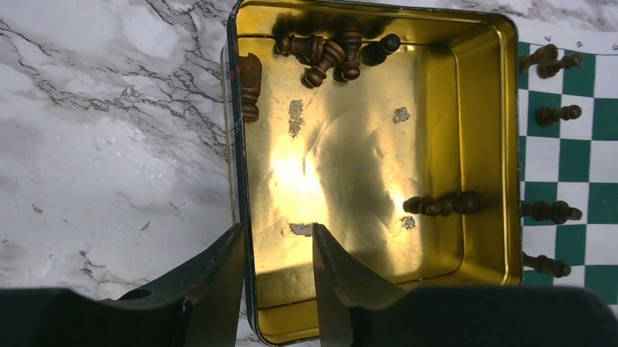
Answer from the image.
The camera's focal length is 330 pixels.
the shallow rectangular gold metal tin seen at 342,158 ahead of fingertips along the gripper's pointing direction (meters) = 0.08
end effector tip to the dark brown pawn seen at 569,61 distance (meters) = 0.26
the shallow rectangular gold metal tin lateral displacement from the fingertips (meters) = 0.04 right
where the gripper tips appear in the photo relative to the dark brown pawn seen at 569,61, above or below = below
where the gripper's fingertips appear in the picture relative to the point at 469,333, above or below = above
